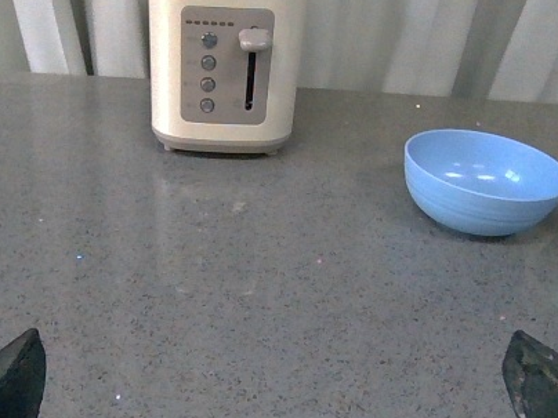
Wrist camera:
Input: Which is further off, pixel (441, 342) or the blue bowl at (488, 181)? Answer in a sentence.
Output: Between the blue bowl at (488, 181) and pixel (441, 342), the one that lies farther from the camera is the blue bowl at (488, 181).
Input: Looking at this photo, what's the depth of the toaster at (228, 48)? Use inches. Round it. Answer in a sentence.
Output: The toaster at (228, 48) is at a depth of 20 in.
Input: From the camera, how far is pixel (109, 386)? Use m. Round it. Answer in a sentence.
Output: From the viewpoint of this photo, pixel (109, 386) is 0.30 m away.
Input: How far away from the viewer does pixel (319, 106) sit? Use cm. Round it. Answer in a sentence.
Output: The distance between the lens and pixel (319, 106) is 77 cm.
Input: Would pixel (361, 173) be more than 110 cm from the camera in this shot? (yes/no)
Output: No.
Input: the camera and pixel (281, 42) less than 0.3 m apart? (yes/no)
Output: No.
